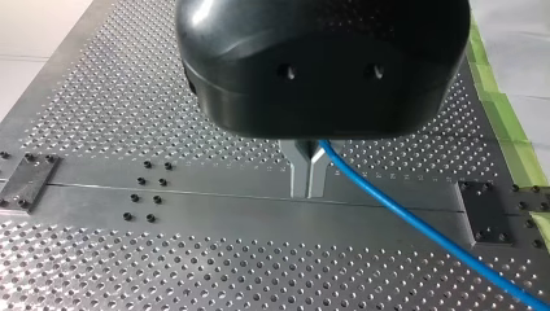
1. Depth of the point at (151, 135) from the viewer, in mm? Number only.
617
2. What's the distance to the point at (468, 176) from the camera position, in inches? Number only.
22.6
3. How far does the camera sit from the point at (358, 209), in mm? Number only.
534
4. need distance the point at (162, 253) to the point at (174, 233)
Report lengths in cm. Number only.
2.9
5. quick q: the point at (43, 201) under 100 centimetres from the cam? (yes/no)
Yes.
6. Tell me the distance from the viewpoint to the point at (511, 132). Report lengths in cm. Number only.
63.9
